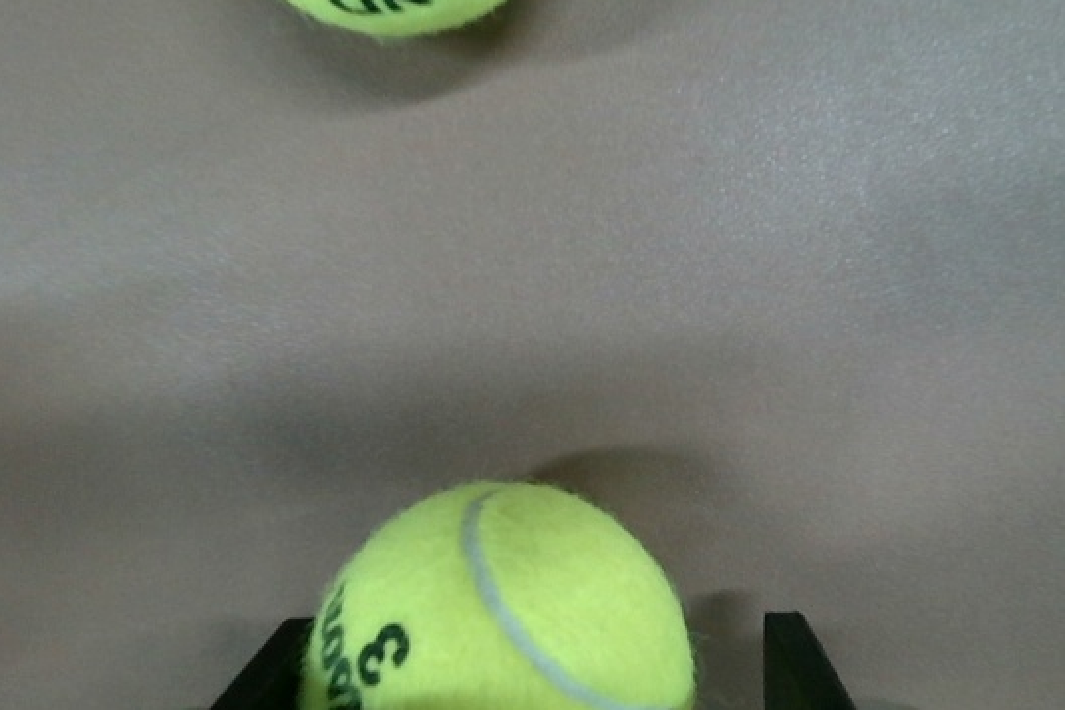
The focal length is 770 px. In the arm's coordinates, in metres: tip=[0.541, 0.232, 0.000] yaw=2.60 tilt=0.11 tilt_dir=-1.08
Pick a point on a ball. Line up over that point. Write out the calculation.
Ball: pixel (497, 669)
Spot straight below the gripper: (546, 631)
Gap right in the image ≈ 0.002 m
Gap up in the image ≈ 0.019 m (as if seen from straight overhead; perspective puts the point's pixel below the landing spot)
Image right, in the arm's axes = (cos(yaw), sin(yaw)) = (cos(2.60), sin(2.60)) = (-0.857, 0.516)
Image up, in the arm's axes = (-sin(yaw), cos(yaw)) = (-0.516, -0.857)
Move = gap right · image right + gap up · image up = 0.002 · (-0.857, 0.516) + 0.019 · (-0.516, -0.857) = (-0.012, -0.015) m
New position = tip + move = (0.541, 0.232) + (-0.012, -0.015) = (0.529, 0.217) m
Distance to move = √((-0.012)² + (-0.015)²) = 0.019 m
Lined up before moving (within 0.02 m)? 0.019 < 0.02, so yes
